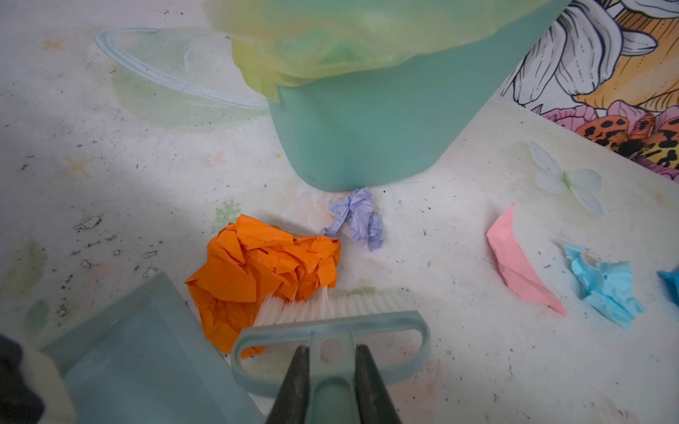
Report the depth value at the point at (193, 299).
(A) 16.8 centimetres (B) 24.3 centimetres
(A)
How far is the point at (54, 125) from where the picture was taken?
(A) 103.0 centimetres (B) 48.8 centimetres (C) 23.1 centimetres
(C)
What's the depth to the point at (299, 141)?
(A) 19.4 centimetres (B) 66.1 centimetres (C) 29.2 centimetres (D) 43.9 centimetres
(A)
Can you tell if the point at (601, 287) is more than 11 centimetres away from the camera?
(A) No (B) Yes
(B)
